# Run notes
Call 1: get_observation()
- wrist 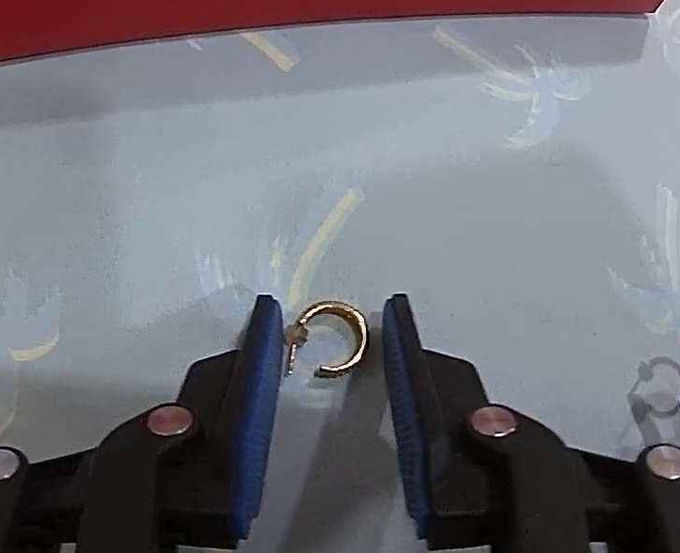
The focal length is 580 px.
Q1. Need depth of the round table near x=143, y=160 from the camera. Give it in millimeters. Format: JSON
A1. {"answer_mm": 140}

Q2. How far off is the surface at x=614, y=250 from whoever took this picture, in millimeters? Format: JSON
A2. {"answer_mm": 149}

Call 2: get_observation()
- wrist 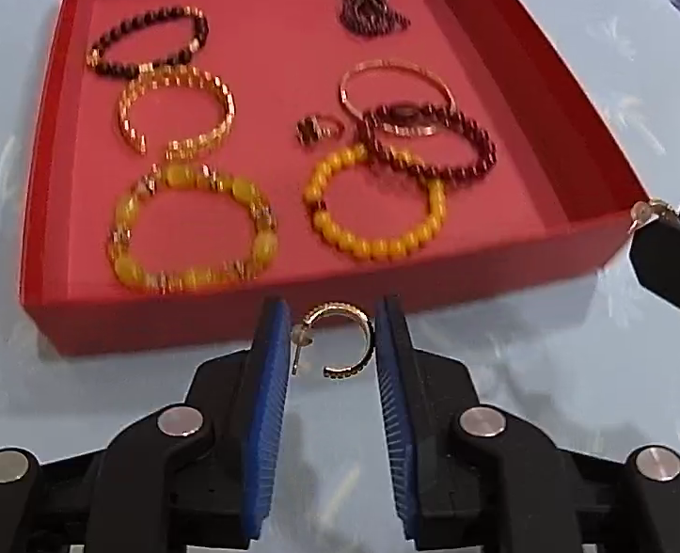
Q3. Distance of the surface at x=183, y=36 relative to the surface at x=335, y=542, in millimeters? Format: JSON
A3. {"answer_mm": 268}

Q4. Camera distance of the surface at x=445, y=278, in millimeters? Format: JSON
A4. {"answer_mm": 211}

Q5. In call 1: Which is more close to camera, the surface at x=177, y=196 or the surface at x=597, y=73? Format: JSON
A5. {"answer": "surface at x=177, y=196"}

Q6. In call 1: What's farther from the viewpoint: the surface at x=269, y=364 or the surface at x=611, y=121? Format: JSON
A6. {"answer": "surface at x=611, y=121"}

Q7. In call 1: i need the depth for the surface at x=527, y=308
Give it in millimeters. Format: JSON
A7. {"answer_mm": 140}

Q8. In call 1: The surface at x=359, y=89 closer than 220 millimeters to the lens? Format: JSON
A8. {"answer": true}

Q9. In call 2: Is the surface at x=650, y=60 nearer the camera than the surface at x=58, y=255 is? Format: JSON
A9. {"answer": false}

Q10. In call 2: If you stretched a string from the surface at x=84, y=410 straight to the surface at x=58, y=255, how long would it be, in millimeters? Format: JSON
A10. {"answer_mm": 62}

